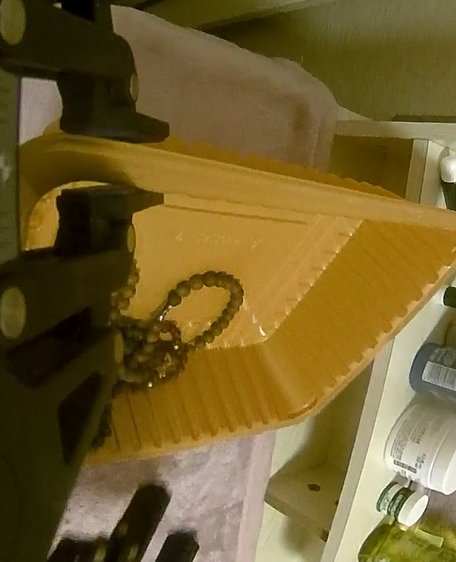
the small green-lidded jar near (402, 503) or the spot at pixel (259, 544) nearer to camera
the small green-lidded jar near (402, 503)
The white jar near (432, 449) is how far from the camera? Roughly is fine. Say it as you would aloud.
thirteen inches
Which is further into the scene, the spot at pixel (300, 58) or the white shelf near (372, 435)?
the spot at pixel (300, 58)
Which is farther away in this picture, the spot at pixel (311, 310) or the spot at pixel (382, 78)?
the spot at pixel (382, 78)
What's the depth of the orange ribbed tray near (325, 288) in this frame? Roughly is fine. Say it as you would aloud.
fourteen inches
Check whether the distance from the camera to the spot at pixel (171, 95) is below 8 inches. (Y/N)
N
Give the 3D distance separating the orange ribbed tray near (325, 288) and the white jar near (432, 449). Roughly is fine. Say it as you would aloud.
six inches
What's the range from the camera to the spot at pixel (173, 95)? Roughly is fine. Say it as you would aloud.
twelve inches
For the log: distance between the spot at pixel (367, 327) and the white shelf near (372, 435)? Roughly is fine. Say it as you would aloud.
three inches
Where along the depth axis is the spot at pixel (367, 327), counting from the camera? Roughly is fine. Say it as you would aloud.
thirteen inches
